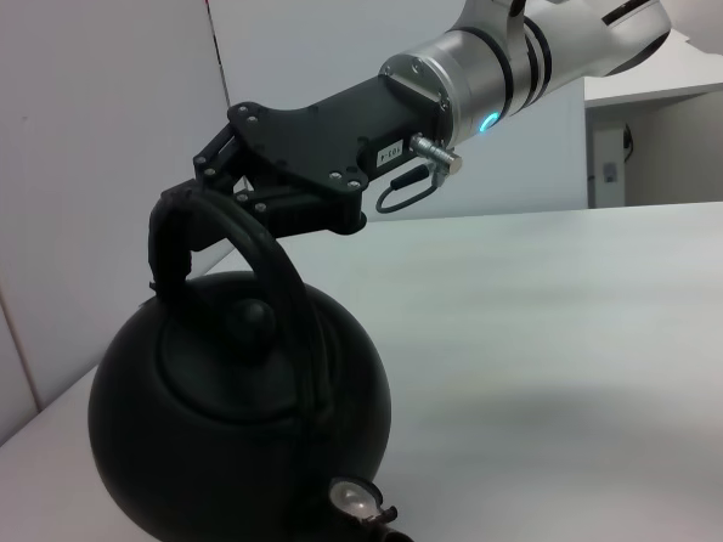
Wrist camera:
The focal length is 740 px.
the handle near (239, 241) depth: 27.6 cm
the spot at pixel (111, 170) depth: 65.5 cm
the spot at pixel (116, 29) depth: 67.1 cm
the spot at pixel (277, 73) depth: 84.8 cm
the spot at pixel (357, 28) depth: 80.5 cm
the spot at pixel (366, 250) depth: 79.2 cm
